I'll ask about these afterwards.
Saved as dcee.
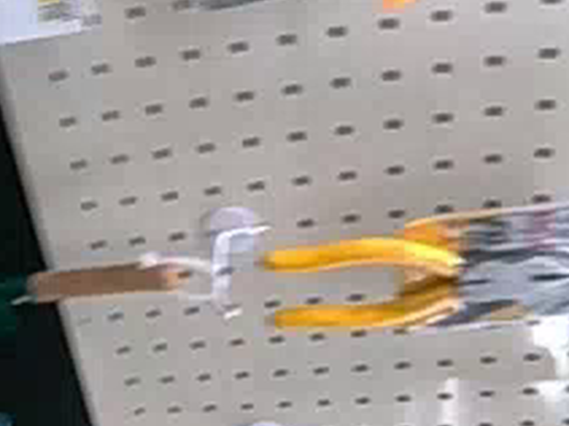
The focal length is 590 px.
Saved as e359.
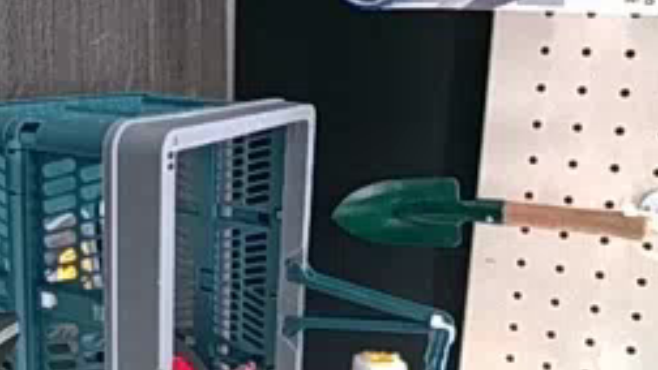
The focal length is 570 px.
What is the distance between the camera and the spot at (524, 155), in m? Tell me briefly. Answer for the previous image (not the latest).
Roughly 0.383 m.
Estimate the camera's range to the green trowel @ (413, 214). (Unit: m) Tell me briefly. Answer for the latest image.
Looks like 0.441 m.
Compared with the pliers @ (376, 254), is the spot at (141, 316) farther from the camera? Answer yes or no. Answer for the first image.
Yes
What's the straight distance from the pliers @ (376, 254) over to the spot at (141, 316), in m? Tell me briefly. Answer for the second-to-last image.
0.206 m
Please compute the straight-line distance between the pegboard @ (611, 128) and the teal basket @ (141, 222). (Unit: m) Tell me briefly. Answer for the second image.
Straight line: 0.364 m.
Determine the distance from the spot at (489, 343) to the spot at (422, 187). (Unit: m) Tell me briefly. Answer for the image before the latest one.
Roughly 0.128 m in a straight line.
